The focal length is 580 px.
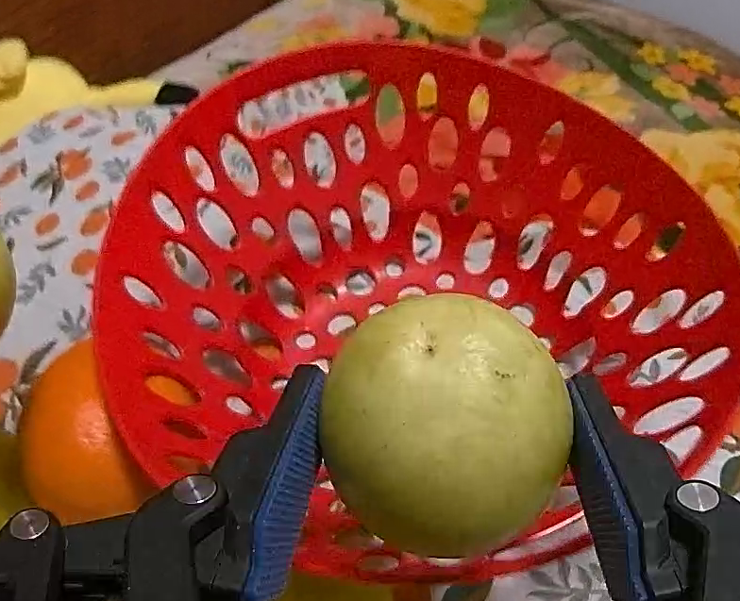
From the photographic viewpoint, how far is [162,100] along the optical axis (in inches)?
29.75

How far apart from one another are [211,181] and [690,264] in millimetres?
212

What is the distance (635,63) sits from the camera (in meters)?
0.944

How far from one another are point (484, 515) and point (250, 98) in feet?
0.745

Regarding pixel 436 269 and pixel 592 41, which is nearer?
pixel 436 269

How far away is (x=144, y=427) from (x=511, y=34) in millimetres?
1085

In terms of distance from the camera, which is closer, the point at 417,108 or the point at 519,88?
the point at 519,88

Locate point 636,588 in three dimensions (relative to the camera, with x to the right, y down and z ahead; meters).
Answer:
(0.034, 0.040, 0.066)

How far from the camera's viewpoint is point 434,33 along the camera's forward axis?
103.4 cm

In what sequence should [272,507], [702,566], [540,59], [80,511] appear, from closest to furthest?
[702,566] → [272,507] → [80,511] → [540,59]

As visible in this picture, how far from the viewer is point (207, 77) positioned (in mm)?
874

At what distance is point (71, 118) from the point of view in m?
0.448

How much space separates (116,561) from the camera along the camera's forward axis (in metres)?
0.073

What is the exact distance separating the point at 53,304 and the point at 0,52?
0.565 m

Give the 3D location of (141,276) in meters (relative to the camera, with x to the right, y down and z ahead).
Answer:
(-0.091, -0.007, 0.218)

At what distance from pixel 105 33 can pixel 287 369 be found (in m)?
0.931

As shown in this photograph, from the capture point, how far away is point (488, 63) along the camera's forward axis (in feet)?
0.858

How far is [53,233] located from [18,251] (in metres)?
0.029

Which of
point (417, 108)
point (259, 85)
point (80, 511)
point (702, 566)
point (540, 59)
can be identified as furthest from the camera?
point (540, 59)

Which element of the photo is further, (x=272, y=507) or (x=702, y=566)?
(x=272, y=507)

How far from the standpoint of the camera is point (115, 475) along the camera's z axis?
179 mm

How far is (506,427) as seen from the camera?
0.091m

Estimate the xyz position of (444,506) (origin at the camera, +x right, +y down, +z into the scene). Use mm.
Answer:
(11, 34, 92)
